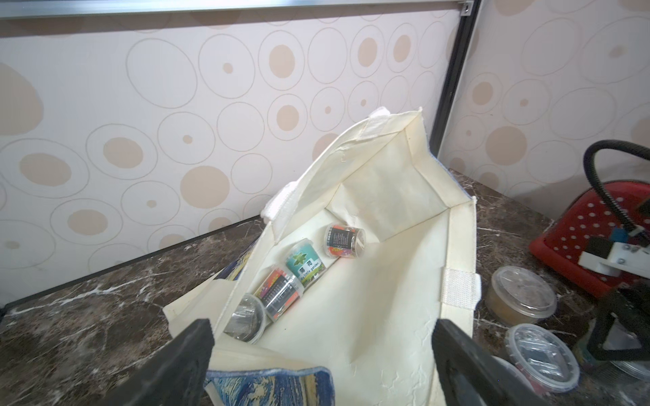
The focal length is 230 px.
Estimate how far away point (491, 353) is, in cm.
34.0
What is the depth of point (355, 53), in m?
0.556
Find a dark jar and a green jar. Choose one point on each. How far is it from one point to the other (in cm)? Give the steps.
Dark jar: at (345, 241), depth ≈ 43.2 cm
Green jar: at (306, 263), depth ≈ 40.5 cm
Difference in the image plane ≈ 7.8 cm
Depth difference = 43.2 - 40.5 = 2.7 cm
Straight-line distance = sqrt(difference in the image plane^2 + depth difference^2) = sqrt(7.8^2 + 2.7^2) = 8.3 cm
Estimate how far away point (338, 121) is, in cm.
62.6
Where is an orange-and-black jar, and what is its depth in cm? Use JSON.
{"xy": [280, 294], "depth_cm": 36.8}
